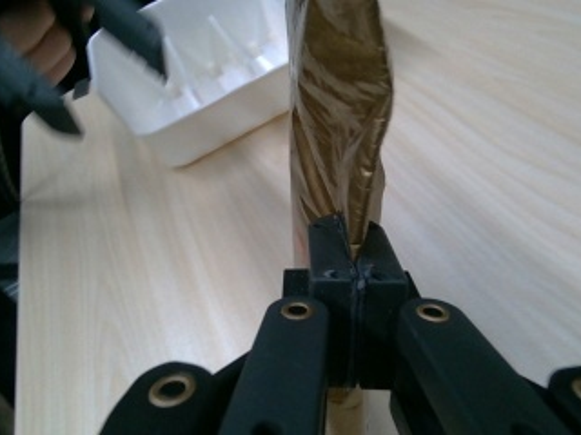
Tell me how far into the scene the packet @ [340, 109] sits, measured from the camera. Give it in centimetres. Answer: Depth: 9.0 cm.
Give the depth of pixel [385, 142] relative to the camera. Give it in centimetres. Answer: Maybe 30.4 cm.
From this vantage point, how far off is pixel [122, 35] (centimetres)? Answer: Close to 17.4 cm.
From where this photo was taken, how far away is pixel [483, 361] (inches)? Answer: About 2.2 in.
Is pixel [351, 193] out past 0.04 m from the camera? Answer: yes
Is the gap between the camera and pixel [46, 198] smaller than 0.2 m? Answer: no
